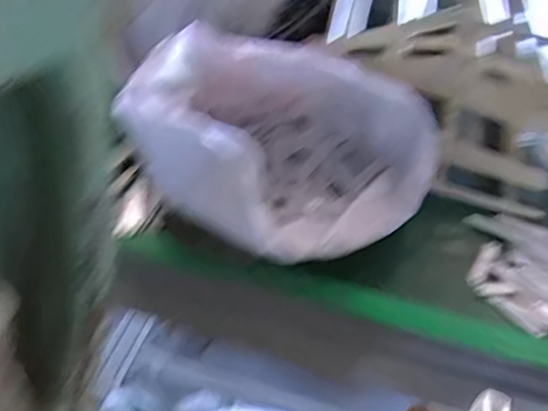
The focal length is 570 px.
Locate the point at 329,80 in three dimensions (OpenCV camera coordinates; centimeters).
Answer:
(7.6, -17.1, 78.0)

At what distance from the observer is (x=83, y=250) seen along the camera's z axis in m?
0.202

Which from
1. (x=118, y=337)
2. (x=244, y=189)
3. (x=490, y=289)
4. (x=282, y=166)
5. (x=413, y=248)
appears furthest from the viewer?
(x=118, y=337)

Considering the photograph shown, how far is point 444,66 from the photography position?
920mm

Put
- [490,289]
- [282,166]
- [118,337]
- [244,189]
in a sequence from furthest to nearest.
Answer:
[118,337]
[282,166]
[490,289]
[244,189]

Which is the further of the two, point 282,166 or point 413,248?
point 413,248

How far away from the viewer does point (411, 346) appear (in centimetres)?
74.0

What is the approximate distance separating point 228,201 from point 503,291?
387mm

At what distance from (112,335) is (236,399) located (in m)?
0.348

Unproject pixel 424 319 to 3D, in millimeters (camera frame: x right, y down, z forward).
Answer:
(190, 144, 722)

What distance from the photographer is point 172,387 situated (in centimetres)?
144.6

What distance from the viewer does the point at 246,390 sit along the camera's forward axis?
1.430 meters

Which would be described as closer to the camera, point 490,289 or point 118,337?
point 490,289

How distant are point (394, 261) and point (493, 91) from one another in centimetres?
32.7

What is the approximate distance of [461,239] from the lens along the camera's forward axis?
91.3 cm

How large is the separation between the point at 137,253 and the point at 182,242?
69 millimetres

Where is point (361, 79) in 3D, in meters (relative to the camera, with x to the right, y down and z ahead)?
(0.117, -0.169, 0.763)

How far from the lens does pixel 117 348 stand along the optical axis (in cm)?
141.2

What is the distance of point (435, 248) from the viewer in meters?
0.947

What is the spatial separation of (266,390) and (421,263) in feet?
1.971

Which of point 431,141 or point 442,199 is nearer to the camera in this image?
point 431,141

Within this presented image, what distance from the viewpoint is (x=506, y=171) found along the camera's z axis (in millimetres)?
885

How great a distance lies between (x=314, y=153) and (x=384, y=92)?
0.143 m
